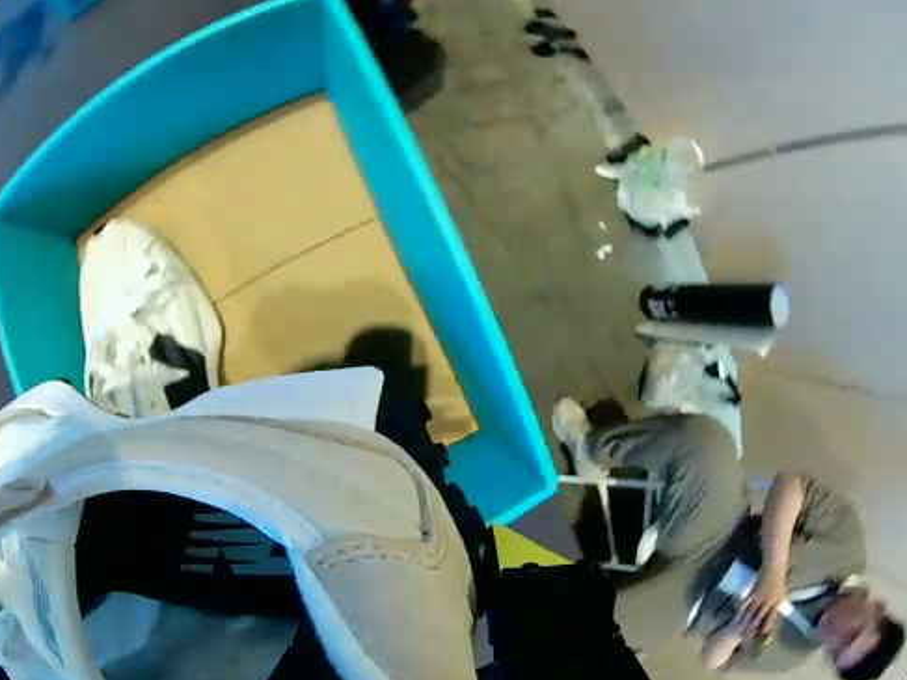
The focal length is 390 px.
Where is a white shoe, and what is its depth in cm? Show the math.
Position in the image: (568, 418)
Opposite edges: (559, 401), (597, 478)
Apparent size = sqrt((597 - 559)^2 + (478 - 401)^2) = 86 px
Real size ≈ 28.8 cm
Distance from the camera = focal length * real size / apparent size = 390 * 28.8 / 86 = 130.6 cm
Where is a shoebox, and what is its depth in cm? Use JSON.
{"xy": [257, 142], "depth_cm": 26.3}
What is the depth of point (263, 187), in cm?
27.4
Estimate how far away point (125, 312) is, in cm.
18.4
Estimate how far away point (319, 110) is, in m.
0.272
